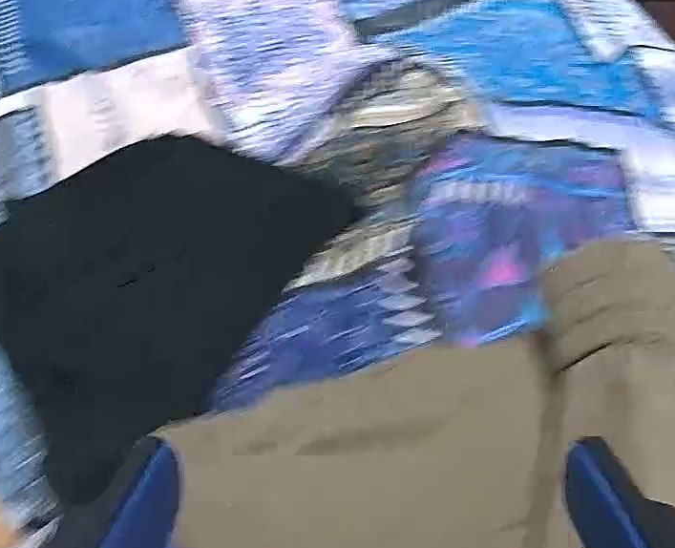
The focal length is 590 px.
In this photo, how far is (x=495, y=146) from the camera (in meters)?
0.349

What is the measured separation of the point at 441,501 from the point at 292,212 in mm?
249

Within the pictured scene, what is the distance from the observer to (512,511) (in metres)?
0.172

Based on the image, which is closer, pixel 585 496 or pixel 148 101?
pixel 585 496

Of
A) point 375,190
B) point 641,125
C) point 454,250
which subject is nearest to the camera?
point 454,250

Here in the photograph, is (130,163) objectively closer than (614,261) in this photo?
No

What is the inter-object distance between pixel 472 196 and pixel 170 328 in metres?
0.198

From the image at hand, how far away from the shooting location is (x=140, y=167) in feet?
1.517

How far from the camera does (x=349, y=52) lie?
0.510 metres

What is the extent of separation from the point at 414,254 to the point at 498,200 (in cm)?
6.7

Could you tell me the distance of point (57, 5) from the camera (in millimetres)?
528

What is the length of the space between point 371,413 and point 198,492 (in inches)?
2.86

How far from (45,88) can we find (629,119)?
0.526 meters

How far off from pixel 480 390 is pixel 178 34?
492 millimetres

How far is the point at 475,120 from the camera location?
1.179 feet

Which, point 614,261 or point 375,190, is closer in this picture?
point 614,261

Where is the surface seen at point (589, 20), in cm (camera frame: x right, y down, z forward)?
(26.8, -27.7, 55.2)

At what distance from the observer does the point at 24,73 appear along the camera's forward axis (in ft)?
1.629

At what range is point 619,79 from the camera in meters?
0.514

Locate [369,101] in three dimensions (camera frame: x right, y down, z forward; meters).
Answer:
(0.023, -0.133, 0.441)

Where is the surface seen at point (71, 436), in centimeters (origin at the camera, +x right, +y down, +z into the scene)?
(-15.3, 9.1, 30.2)

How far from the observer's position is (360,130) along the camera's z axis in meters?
0.424

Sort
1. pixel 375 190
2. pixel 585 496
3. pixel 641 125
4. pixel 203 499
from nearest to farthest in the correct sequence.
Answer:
pixel 585 496 → pixel 203 499 → pixel 375 190 → pixel 641 125
